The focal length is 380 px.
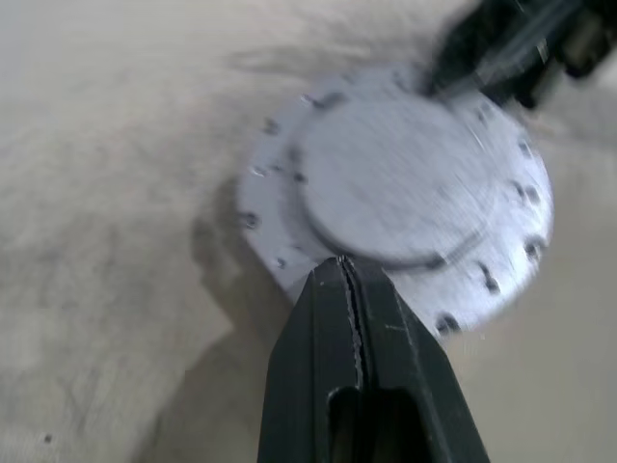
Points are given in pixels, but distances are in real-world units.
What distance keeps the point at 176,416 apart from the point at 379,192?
3.48 inches

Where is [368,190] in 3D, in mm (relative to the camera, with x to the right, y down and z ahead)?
(16, -13, 111)

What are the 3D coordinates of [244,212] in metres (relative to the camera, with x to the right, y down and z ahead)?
(-0.021, -0.006, 0.116)

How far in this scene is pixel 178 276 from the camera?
0.443 feet

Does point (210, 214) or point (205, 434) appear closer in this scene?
point (205, 434)

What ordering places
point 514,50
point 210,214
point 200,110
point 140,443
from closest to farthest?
point 140,443 → point 514,50 → point 210,214 → point 200,110

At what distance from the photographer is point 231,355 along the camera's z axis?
0.120 metres

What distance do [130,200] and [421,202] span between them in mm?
117

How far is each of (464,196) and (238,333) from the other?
82 millimetres

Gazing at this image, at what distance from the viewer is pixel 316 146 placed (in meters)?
0.121

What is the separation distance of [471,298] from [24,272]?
5.89 inches

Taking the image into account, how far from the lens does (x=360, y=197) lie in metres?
0.110

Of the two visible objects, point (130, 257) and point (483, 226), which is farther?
point (130, 257)

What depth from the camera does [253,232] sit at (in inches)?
4.43

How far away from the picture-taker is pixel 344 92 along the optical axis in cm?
13.0

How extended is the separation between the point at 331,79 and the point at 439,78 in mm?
38

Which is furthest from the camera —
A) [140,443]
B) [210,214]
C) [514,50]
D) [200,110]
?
[200,110]

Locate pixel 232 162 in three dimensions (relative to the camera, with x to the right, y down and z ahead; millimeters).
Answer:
(-36, -32, 171)

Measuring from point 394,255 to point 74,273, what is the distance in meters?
0.113

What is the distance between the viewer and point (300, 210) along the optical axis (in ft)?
0.372

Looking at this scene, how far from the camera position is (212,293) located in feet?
0.432

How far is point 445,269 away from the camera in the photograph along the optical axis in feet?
0.339

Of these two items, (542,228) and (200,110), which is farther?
(200,110)
